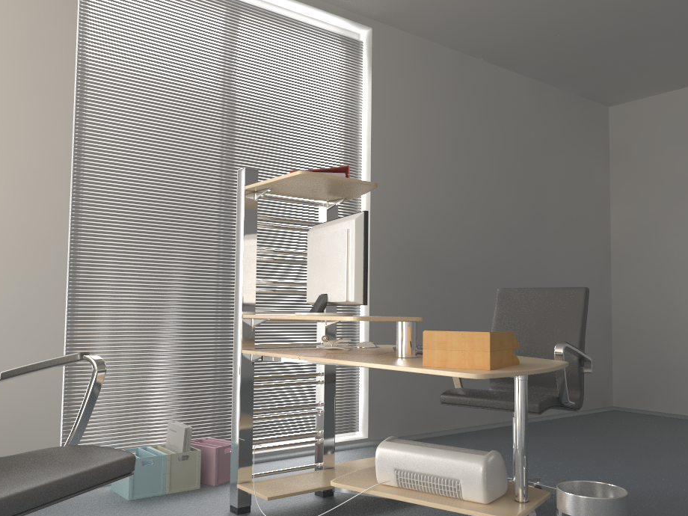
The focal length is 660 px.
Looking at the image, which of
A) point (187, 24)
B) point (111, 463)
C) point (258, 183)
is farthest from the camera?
point (187, 24)

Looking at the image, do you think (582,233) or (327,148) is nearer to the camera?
(327,148)

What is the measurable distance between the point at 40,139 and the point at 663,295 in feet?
17.4

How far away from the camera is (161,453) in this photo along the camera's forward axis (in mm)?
3304

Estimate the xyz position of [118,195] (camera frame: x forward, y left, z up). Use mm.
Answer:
(3635, 1229, 340)

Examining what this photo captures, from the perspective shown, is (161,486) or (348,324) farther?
(348,324)

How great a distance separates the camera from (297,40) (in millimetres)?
4428

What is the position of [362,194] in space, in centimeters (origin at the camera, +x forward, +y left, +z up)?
(311, -9, 30)

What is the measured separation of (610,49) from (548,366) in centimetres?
386

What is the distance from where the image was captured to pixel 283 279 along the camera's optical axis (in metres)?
4.24

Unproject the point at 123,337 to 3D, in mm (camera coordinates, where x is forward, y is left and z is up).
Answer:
(3596, 1197, -432)

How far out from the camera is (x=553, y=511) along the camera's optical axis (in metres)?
3.02

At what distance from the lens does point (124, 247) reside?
11.9 ft

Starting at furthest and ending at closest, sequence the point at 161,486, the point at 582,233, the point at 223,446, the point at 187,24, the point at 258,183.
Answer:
the point at 582,233 > the point at 187,24 > the point at 223,446 > the point at 161,486 > the point at 258,183

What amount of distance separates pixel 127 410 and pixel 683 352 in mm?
4807

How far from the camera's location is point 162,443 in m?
3.70

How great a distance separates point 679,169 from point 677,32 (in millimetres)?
1559

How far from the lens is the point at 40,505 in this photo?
4.55 ft

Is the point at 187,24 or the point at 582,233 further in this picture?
the point at 582,233

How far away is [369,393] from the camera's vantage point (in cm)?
454

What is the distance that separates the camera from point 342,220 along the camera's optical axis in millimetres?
2746

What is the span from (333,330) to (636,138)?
4.47 metres

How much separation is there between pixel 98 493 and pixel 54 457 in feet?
6.14
